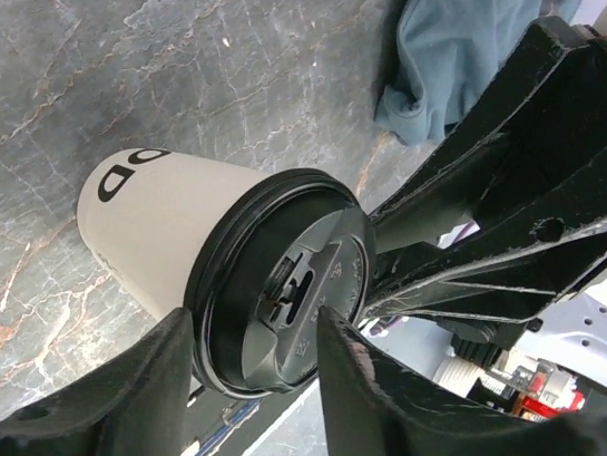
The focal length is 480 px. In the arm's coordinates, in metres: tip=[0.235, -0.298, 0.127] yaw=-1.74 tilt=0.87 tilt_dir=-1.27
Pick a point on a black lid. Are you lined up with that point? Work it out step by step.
Black lid: at (282, 265)
Going straight down, the gripper lands at: (244, 311)
Offset right in the image ≈ 0.012 m
Offset up in the image ≈ 0.013 m
Image right, in the arm's axes = (cos(yaw), sin(yaw)) = (cos(-1.74), sin(-1.74)) = (-0.168, -0.986)
Image up, in the arm's axes = (-sin(yaw), cos(yaw)) = (0.986, -0.168)
Move = offset right × image right + offset up × image up = 0.012 × (-0.168, -0.986) + 0.013 × (0.986, -0.168) = (0.011, -0.014) m
New position = tip + move = (0.235, -0.298) + (0.011, -0.014) = (0.246, -0.312) m
Length of the move = √(0.011² + (-0.014)²) = 0.018 m
Lined up (within 0.02 m)? 0.018 < 0.02, so yes
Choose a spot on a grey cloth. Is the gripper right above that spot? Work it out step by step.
Grey cloth: at (462, 22)
Going straight down, the gripper lands at: (244, 311)
Offset right in the image ≈ 0.293 m
Offset up in the image ≈ 0.063 m
Image right, in the arm's axes = (cos(yaw), sin(yaw)) = (cos(-1.74), sin(-1.74)) = (-0.168, -0.986)
Image up, in the arm's axes = (-sin(yaw), cos(yaw)) = (0.986, -0.168)
Move = offset right × image right + offset up × image up = 0.293 × (-0.168, -0.986) + 0.063 × (0.986, -0.168) = (0.013, -0.299) m
New position = tip + move = (0.235, -0.298) + (0.013, -0.299) = (0.248, -0.597) m
Length of the move = √(0.013² + (-0.299)²) = 0.299 m
Lined up (within 0.02 m)? 0.299 ≥ 0.02, so no
